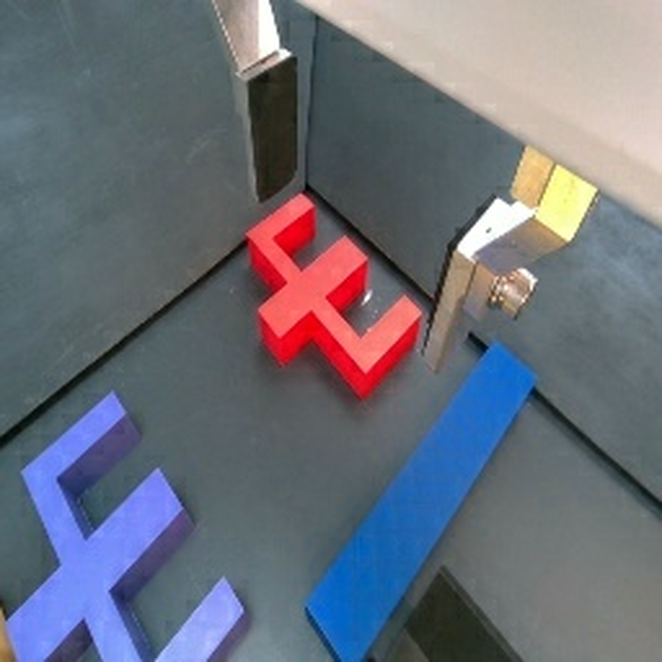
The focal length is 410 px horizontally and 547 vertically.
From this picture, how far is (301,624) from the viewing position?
0.826 ft

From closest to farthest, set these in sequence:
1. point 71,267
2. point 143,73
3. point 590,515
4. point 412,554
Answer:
point 412,554, point 590,515, point 71,267, point 143,73

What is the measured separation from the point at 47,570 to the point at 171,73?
30.6 cm

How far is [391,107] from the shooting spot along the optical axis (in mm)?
375

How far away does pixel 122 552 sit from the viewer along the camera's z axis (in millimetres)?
243

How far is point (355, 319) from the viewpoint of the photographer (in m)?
0.36

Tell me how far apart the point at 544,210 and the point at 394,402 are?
0.24m

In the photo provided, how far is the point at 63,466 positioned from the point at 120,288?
12.1 centimetres

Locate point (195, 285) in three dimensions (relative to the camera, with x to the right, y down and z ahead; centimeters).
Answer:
(-12.0, -3.4, 38.0)

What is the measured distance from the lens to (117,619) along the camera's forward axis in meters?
0.23

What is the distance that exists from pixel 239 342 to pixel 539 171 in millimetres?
284

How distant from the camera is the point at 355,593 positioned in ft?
0.74

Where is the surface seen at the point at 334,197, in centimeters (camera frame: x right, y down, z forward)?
(1.2, -10.6, 42.2)

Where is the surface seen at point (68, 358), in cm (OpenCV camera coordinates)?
(-20.5, 1.5, 32.3)

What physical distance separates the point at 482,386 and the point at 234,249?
0.815 feet

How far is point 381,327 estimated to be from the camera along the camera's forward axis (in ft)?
1.05

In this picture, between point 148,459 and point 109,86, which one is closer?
point 148,459

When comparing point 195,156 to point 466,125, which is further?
point 195,156

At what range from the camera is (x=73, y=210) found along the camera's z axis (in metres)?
0.32

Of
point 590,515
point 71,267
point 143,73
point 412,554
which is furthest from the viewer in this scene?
point 143,73

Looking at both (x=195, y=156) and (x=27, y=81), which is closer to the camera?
(x=27, y=81)

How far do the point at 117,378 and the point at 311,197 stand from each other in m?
0.23

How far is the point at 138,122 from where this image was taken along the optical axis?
341mm
